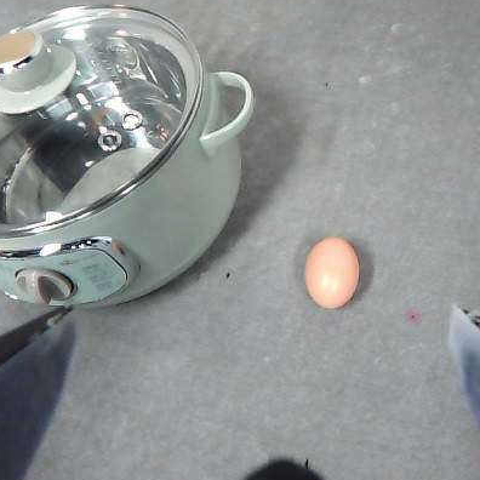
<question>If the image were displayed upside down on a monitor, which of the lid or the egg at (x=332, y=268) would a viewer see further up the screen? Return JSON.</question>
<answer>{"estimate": "the egg"}</answer>
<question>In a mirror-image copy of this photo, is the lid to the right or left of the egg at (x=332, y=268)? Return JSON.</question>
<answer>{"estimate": "right"}</answer>
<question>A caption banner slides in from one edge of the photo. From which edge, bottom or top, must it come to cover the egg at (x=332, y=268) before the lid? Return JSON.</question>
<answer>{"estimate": "bottom"}</answer>
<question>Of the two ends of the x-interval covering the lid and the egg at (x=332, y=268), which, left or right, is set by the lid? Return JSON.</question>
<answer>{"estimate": "left"}</answer>
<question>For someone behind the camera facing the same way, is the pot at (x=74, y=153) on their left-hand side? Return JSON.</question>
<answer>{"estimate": "yes"}</answer>
